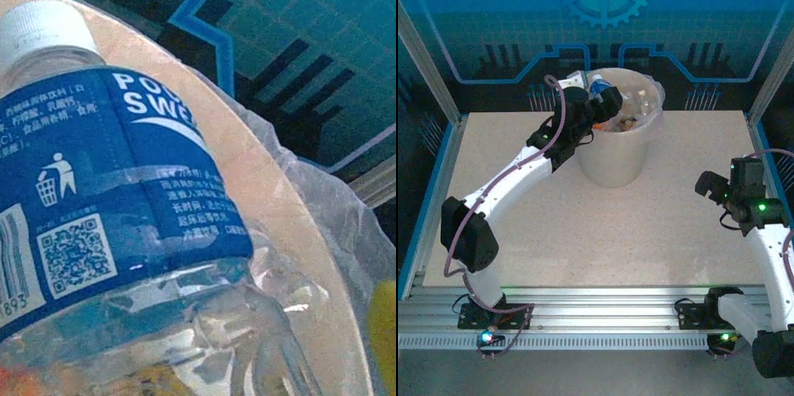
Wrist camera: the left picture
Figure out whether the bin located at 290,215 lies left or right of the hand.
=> right
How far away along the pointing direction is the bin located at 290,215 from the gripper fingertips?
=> 13.9 cm
